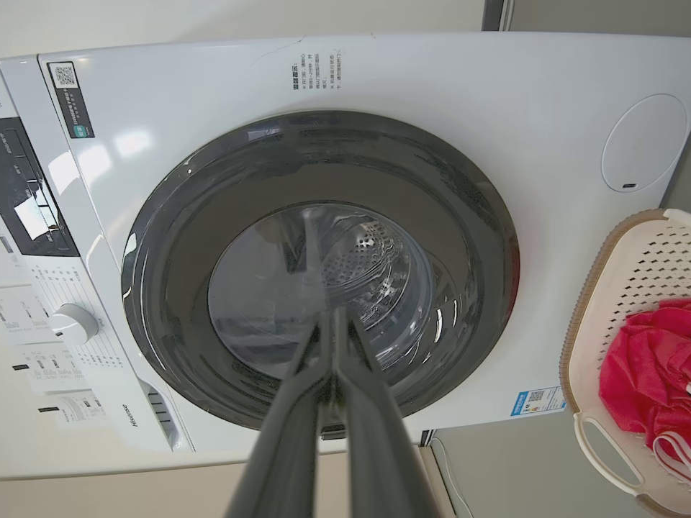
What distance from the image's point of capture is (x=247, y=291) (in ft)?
1.650

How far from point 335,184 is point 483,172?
176 millimetres

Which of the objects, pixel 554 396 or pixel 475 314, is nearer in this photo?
pixel 475 314

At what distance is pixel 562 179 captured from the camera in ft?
1.564

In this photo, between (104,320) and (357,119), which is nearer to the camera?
(357,119)

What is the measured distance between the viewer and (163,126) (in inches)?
15.73

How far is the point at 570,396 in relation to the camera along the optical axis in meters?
0.506

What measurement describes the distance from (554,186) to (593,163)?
5.5 centimetres

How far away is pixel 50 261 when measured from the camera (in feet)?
1.568

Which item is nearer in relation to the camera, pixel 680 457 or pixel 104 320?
pixel 680 457

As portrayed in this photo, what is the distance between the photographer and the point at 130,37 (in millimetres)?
677

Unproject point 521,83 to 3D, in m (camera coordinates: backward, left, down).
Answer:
(-0.424, -0.201, -0.200)

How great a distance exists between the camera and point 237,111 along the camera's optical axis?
0.389 m

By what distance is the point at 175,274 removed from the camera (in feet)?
1.422

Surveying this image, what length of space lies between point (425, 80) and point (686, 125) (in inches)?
14.30

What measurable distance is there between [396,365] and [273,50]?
0.464 m

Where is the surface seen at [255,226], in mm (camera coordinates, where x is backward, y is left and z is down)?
(-461, 117, -41)

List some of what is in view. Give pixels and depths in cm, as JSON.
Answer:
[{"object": "basket", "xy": [653, 266], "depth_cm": 44.2}]
